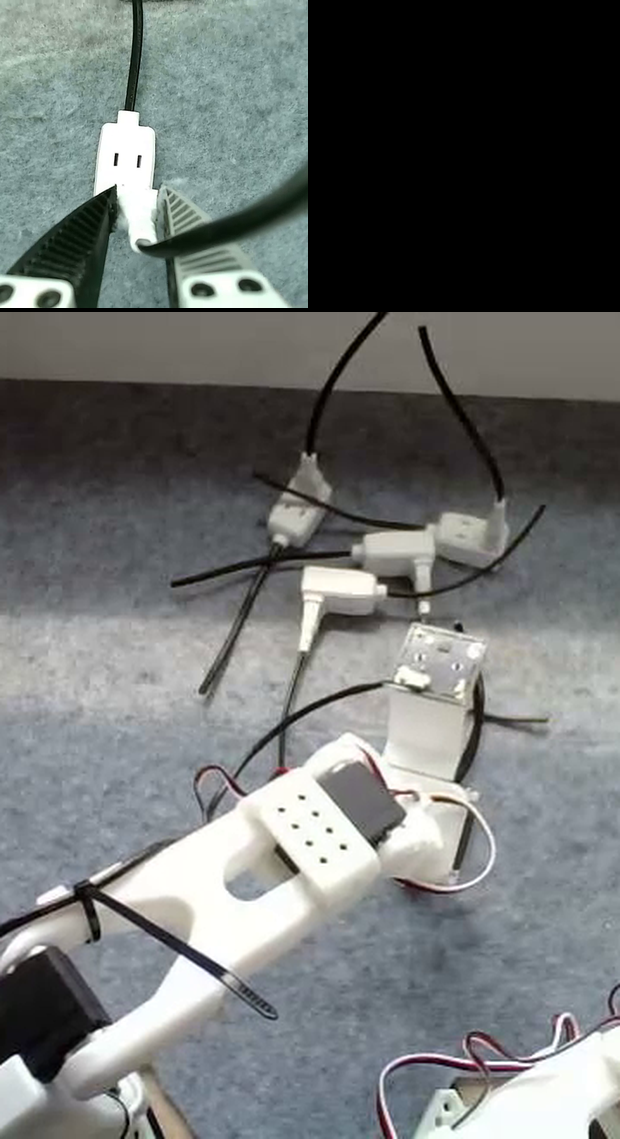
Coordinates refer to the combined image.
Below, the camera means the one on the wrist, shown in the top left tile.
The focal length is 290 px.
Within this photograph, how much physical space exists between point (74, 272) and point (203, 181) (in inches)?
4.45

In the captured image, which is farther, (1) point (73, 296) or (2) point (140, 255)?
(2) point (140, 255)

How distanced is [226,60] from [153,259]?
5.07 inches

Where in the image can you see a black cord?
[134,58]

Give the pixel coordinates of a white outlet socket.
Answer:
(126, 157)

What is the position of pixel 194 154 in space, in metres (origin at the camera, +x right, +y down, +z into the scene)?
(0.025, 0.000, 0.178)

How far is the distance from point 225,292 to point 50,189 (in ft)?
0.377

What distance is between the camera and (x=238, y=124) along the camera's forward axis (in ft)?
0.600

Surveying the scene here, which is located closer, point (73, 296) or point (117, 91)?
point (73, 296)

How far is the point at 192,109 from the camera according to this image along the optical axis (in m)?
0.175

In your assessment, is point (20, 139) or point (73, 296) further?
point (20, 139)

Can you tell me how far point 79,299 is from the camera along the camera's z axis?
0.075 m

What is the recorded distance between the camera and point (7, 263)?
15.6 cm

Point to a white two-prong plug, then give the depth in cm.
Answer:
[139,221], 11.8 cm

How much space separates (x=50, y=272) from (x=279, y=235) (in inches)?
6.43

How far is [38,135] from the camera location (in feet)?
0.506

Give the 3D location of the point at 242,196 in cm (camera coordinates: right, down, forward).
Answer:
(5.6, 2.7, 18.8)

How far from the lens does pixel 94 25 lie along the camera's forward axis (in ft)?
0.515

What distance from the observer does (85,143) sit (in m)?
0.161

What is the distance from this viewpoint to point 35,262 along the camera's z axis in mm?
82
